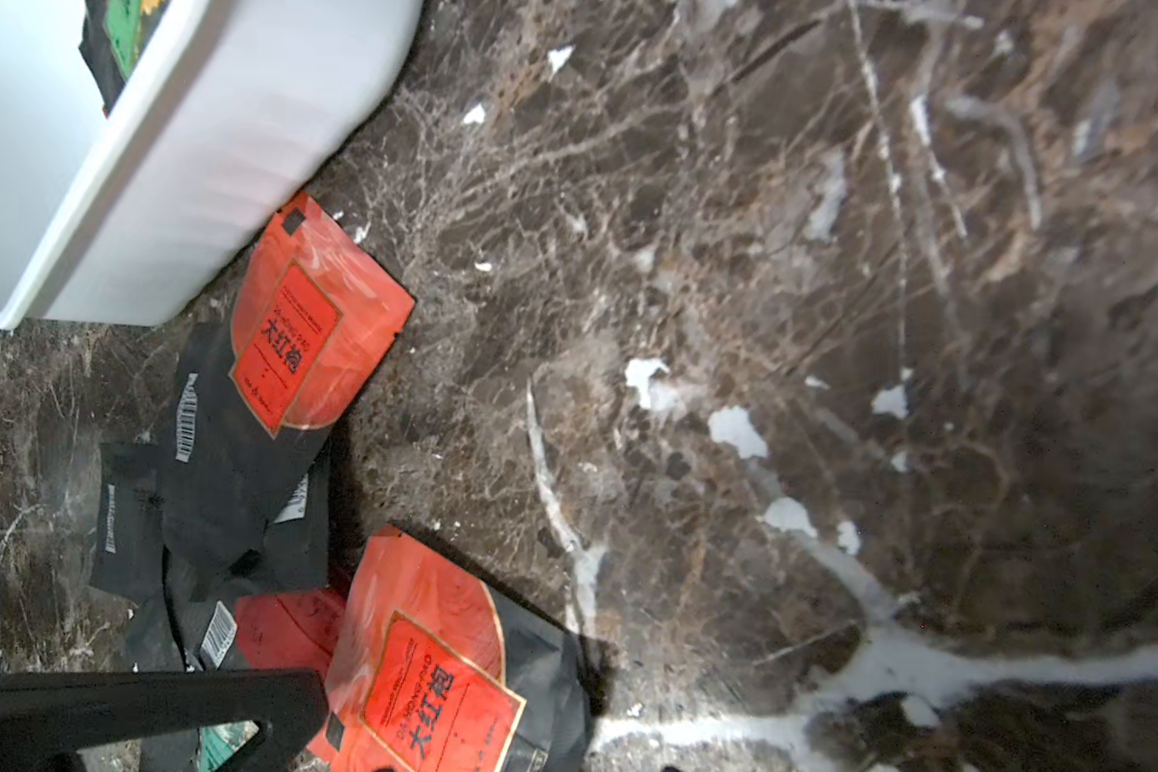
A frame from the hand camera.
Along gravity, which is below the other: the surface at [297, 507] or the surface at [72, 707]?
the surface at [297, 507]
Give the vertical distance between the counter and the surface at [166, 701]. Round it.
3 inches
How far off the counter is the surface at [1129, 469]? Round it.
0 inches
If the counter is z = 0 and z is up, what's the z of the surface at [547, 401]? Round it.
0 inches
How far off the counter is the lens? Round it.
5 inches
